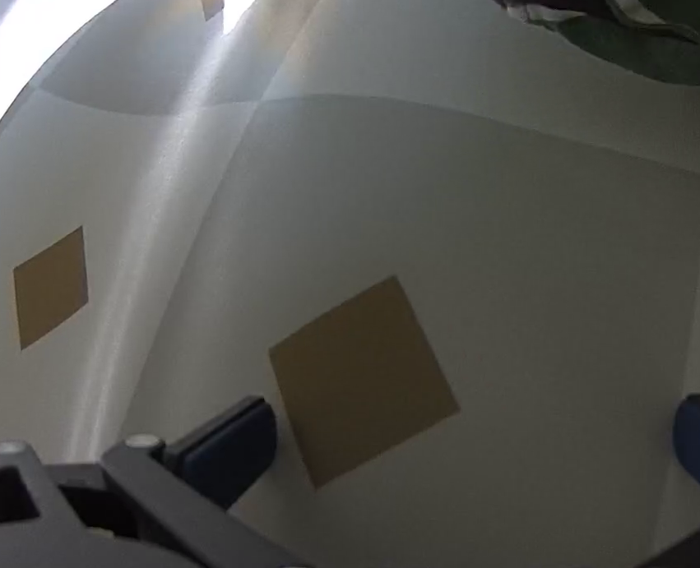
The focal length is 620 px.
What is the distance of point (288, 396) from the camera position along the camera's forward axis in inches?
6.48

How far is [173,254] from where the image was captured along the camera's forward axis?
0.729 ft

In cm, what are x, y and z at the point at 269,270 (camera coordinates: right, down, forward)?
(-2.5, -0.4, 19.1)

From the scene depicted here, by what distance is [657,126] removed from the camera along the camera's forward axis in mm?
178

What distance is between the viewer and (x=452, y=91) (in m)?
0.20

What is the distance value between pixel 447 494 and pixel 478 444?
1.5 cm

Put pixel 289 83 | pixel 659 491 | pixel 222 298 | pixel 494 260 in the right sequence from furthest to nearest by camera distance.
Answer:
pixel 289 83 > pixel 222 298 > pixel 494 260 > pixel 659 491

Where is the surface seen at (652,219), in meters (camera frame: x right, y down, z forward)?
(0.089, -0.019, 0.164)

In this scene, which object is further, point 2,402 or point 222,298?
point 2,402

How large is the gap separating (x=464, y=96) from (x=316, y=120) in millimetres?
53

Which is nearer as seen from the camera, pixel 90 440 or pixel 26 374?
pixel 90 440

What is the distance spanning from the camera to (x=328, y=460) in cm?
15.3

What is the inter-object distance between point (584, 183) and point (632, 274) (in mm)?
33

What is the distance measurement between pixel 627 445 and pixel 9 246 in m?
0.27

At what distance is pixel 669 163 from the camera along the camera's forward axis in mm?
172

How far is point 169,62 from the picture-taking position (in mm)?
297

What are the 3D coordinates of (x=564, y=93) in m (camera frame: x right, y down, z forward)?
(0.071, -0.065, 0.190)

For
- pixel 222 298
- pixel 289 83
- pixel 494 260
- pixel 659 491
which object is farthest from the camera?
pixel 289 83

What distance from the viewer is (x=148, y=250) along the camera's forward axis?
0.23 meters

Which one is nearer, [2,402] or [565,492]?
[565,492]

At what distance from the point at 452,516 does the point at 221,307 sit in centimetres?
9.8

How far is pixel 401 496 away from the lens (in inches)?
5.72

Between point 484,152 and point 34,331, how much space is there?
0.20 meters
